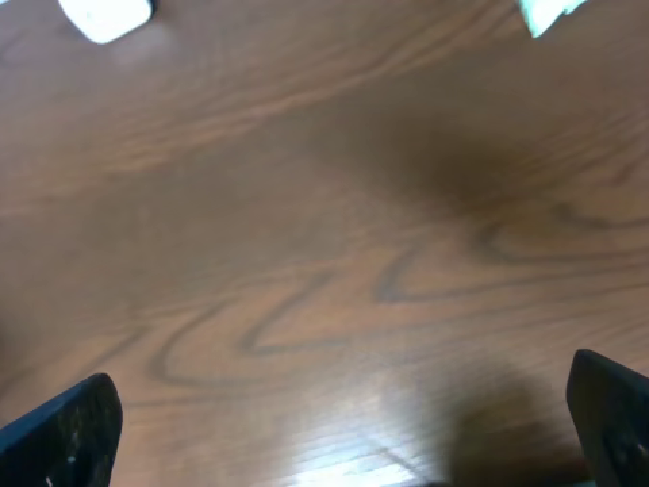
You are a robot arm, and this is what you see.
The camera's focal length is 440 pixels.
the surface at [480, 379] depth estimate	35.9 centimeters
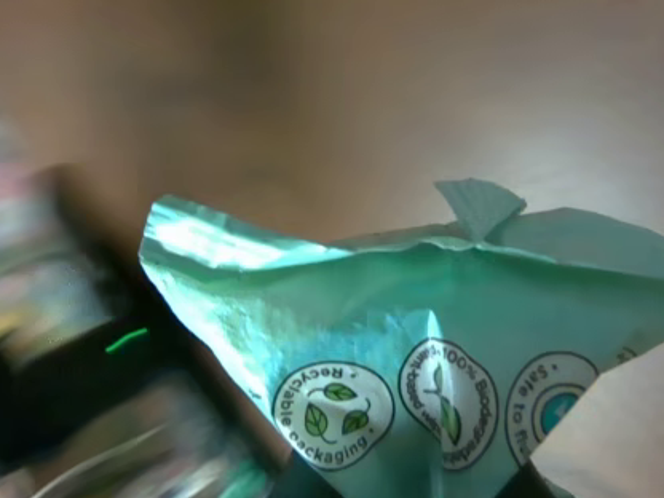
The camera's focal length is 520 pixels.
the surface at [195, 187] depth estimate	34.3 centimeters
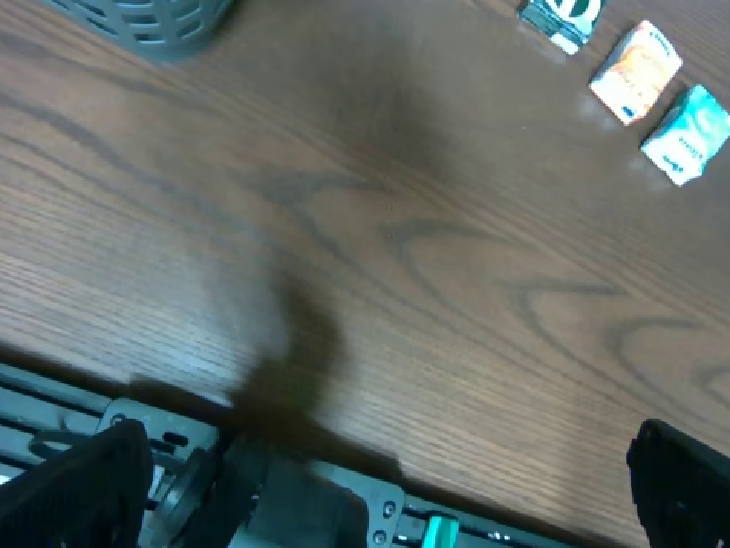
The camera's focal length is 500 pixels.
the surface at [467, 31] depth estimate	41.2 centimeters
